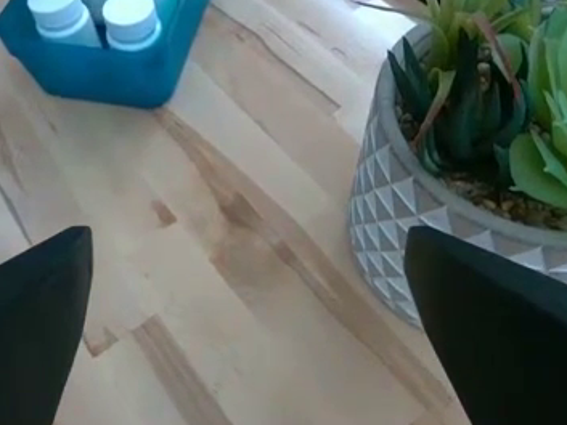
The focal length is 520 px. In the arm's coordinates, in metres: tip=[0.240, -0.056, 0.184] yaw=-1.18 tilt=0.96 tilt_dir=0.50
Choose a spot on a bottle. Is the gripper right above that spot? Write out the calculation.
Bottle: pixel (57, 7)
Where the gripper would land: (287, 412)
Offset right in the picture ≈ -0.139 m
Offset up in the picture ≈ 0.246 m
Picture right, in the arm's axes = (cos(yaw), sin(yaw)) = (cos(-1.18), sin(-1.18)) = (0.381, -0.925)
Picture up, in the arm's axes = (-sin(yaw), cos(yaw)) = (0.925, 0.381)
Move = offset right × picture right + offset up × picture up = -0.139 × (0.381, -0.925) + 0.246 × (0.925, 0.381) = (0.175, 0.222) m
Target = tip + move = (0.240, -0.056) + (0.175, 0.222) = (0.415, 0.166) m
Distance to move = √(0.175² + 0.222²) = 0.283 m
Lined up (within 0.02 m)? 0.283 ≥ 0.02, so no
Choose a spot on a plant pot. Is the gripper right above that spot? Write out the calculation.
Plant pot: pixel (402, 199)
Where the gripper would land: (287, 412)
Offset right in the picture ≈ 0.056 m
Offset up in the picture ≈ 0.065 m
Picture right, in the arm's axes = (cos(yaw), sin(yaw)) = (cos(-1.18), sin(-1.18)) = (0.381, -0.925)
Picture up, in the arm's axes = (-sin(yaw), cos(yaw)) = (0.925, 0.381)
Move = offset right × picture right + offset up × picture up = 0.056 × (0.381, -0.925) + 0.065 × (0.925, 0.381) = (0.081, -0.027) m
Target = tip + move = (0.240, -0.056) + (0.081, -0.027) = (0.321, -0.083) m
Distance to move = √(0.081² + (-0.027)²) = 0.085 m
Lined up (within 0.02 m)? 0.085 ≥ 0.02, so no
